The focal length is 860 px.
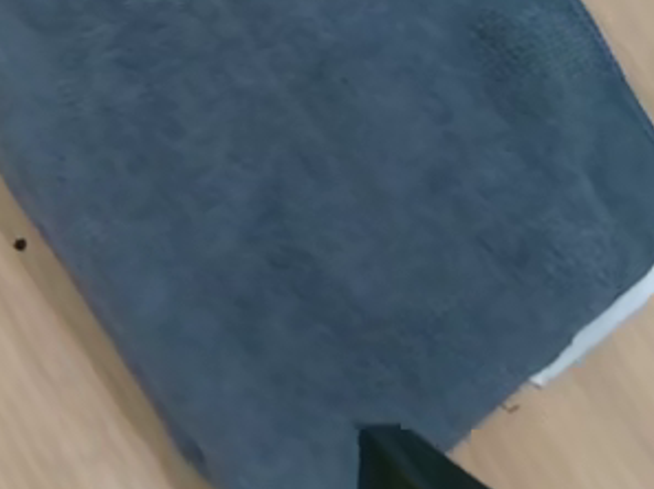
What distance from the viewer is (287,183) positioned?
0.22m

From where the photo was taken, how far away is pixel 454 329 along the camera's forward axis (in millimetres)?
233

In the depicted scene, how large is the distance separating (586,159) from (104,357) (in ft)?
0.53

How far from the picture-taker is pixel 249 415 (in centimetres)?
19.8

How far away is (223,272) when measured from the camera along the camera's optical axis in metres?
0.20

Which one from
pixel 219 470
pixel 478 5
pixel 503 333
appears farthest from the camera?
pixel 478 5

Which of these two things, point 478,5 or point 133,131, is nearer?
point 133,131

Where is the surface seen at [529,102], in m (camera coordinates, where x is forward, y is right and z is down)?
(0.276, 0.061, -0.044)

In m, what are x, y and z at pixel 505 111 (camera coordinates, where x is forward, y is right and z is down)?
(0.271, 0.053, -0.041)

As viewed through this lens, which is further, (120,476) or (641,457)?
(641,457)

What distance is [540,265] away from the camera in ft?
0.84

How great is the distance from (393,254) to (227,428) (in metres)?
0.07

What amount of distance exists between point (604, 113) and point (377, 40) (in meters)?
0.08

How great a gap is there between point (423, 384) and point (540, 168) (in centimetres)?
8.3

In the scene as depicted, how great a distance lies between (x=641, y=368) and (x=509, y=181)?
0.09 metres

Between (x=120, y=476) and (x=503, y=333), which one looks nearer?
(x=120, y=476)

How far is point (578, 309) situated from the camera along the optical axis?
257 mm

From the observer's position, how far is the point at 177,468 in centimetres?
20.4

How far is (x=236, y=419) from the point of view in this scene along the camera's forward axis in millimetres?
196

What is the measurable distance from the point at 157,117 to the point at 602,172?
0.14 meters

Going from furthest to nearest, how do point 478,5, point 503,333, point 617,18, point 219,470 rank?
point 617,18 > point 478,5 > point 503,333 > point 219,470

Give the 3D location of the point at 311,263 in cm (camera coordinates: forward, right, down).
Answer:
(21.7, -0.5, 0.5)

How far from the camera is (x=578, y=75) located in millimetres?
286
